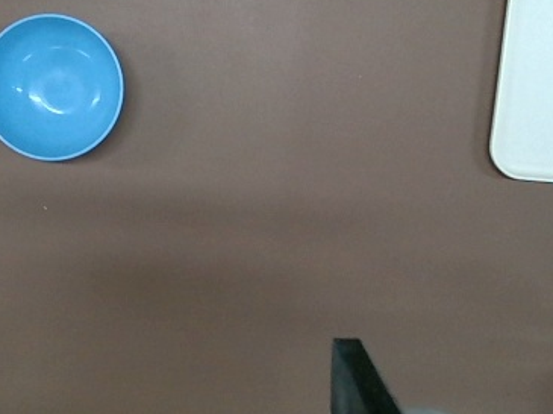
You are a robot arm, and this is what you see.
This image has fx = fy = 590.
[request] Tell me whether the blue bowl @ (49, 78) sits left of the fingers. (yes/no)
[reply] yes
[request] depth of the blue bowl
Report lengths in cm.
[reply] The blue bowl is at a depth of 57.2 centimetres.
